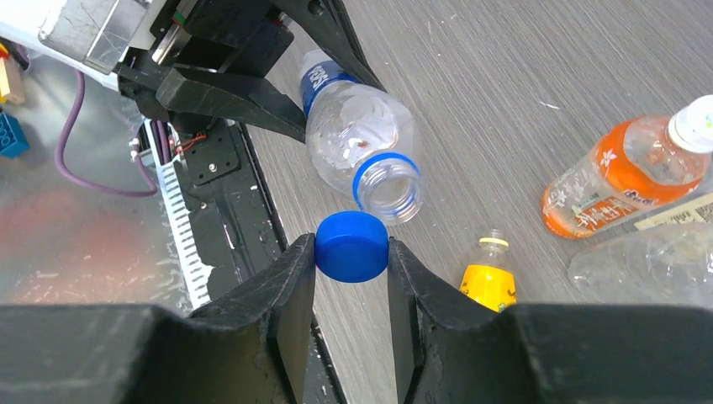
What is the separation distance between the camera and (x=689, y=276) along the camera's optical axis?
0.238 m

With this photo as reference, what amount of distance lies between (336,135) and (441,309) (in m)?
0.114

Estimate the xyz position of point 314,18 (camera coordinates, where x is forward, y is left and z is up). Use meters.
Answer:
(0.197, 0.024, 0.100)

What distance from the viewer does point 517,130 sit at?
45.4 cm

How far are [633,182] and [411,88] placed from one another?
0.299 metres

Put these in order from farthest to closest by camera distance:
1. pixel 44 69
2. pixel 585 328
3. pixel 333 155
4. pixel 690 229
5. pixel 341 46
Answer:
pixel 44 69 > pixel 690 229 > pixel 341 46 > pixel 333 155 > pixel 585 328

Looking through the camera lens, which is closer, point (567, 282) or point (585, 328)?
point (585, 328)

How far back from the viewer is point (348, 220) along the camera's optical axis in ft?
0.461

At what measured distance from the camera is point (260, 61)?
24.9 centimetres

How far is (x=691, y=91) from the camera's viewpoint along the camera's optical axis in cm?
43.8

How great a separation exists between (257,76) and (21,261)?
485mm

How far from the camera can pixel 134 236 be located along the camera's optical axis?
1.579 feet

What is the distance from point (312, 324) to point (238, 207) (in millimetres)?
178

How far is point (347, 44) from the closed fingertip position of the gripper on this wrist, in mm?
130

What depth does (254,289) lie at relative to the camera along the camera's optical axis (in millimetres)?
88

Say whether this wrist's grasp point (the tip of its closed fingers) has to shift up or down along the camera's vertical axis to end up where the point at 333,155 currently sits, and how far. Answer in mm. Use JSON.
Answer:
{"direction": "up", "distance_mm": 40}

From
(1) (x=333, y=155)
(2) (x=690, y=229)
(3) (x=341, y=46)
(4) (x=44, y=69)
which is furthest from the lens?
(4) (x=44, y=69)

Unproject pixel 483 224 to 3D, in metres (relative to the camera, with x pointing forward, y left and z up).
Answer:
(0.428, -0.147, -0.025)

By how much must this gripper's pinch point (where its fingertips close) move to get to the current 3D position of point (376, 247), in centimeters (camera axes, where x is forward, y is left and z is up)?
(-1.2, -1.0, 0.0)

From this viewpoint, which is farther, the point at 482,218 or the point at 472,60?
the point at 472,60

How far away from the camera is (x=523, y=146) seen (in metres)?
0.448

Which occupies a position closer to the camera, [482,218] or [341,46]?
[341,46]

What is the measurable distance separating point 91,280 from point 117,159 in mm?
171

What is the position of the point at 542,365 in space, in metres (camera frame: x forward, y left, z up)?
(0.031, -0.016, -0.014)

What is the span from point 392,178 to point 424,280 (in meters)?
0.067

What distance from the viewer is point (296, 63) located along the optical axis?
0.526m

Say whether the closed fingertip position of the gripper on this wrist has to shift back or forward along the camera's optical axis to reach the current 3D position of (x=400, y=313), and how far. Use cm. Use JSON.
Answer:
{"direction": "back", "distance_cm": 5.0}
